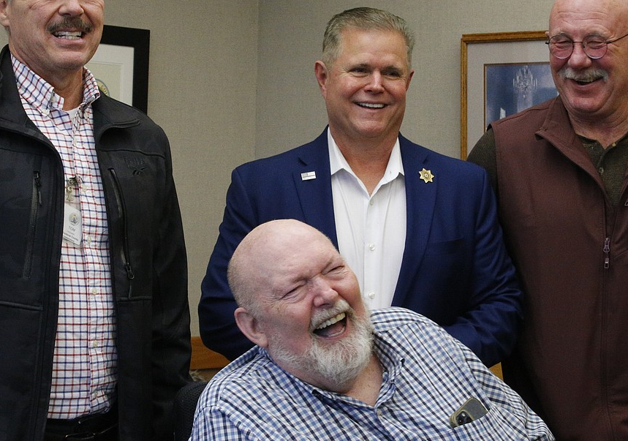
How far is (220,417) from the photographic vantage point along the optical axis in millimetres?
1905

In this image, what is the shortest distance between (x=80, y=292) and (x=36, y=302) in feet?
0.34

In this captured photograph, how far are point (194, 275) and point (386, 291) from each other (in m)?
1.90

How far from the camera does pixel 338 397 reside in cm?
198

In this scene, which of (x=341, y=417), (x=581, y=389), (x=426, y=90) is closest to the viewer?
(x=341, y=417)

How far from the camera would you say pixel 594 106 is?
2329mm

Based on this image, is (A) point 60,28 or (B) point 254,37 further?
(B) point 254,37

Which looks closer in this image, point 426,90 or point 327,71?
point 327,71

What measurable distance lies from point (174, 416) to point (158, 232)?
17.4 inches

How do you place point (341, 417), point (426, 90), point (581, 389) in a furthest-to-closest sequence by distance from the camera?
1. point (426, 90)
2. point (581, 389)
3. point (341, 417)

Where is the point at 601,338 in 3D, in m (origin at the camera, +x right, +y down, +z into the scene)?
(0.69, 0.28, 2.34)

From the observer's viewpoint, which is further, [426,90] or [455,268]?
[426,90]

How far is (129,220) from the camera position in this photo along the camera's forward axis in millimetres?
2161

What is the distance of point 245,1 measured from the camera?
4284 mm

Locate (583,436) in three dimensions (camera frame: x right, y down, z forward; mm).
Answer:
(641, 516, 2327)

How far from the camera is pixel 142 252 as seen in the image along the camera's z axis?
86.4 inches

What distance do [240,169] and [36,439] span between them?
0.87 metres

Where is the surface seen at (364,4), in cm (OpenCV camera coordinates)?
(21, -90, 404)

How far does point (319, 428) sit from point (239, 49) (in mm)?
2639

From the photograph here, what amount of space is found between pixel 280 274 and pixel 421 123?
6.77ft

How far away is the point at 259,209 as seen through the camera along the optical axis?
2457 mm

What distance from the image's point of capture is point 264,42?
4.32 metres

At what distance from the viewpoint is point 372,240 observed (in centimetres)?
241
